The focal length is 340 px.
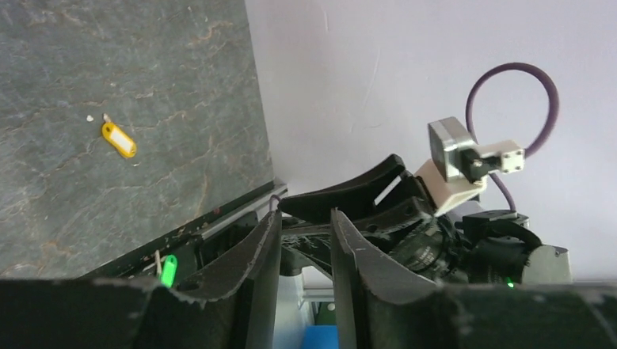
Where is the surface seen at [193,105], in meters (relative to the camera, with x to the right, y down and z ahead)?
(-0.178, -0.107, 0.530)

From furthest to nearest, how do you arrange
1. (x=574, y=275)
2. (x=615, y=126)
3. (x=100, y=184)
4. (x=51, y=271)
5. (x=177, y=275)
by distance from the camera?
(x=574, y=275)
(x=615, y=126)
(x=177, y=275)
(x=100, y=184)
(x=51, y=271)

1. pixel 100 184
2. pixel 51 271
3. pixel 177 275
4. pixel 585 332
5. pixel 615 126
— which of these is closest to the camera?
pixel 585 332

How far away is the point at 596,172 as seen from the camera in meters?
0.68

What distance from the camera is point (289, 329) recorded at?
778 millimetres

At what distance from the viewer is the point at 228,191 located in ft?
1.98

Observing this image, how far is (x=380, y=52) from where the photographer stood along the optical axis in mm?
748

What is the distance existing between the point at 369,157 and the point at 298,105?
0.674 feet

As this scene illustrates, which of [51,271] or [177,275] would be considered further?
[177,275]

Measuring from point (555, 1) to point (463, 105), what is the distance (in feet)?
0.81

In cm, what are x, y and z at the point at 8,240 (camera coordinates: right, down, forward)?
(-23.9, 5.3, 27.0)

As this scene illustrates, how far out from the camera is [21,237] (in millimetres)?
279

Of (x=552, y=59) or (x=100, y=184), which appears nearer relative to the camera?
(x=100, y=184)

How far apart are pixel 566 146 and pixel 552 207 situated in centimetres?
13.0

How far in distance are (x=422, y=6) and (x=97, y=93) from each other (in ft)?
2.09

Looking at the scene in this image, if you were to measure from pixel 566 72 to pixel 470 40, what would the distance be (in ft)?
0.64

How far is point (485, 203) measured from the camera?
74.9cm

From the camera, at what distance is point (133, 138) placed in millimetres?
405

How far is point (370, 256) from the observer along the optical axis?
9.5cm

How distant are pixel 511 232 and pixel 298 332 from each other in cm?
64.8

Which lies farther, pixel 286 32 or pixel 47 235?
pixel 286 32

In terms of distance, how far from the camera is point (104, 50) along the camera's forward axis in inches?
14.92

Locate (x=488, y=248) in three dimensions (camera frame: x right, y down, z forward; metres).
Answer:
(0.150, 0.062, 0.284)
